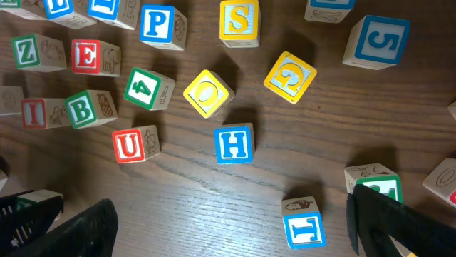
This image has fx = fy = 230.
Prompt: If the wrist camera were aimed at the block at (x=379, y=34), which way should it pan to aim at the yellow cube at (x=292, y=74), right or left?
Response: left

Prompt: To put the yellow cube at (x=292, y=74) on the opposite side of the block at (x=379, y=34) in the camera's view, should it be moved left or right?
Response: right

